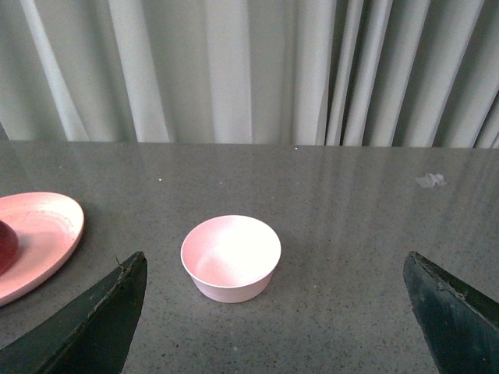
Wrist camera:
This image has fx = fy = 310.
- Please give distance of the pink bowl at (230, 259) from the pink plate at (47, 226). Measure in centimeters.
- 28.9 centimeters.
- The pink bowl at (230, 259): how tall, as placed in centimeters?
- 3.7 centimeters.
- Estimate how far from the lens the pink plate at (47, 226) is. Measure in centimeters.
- 47.1 centimeters.
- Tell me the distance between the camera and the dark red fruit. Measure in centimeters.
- 40.1 centimeters.
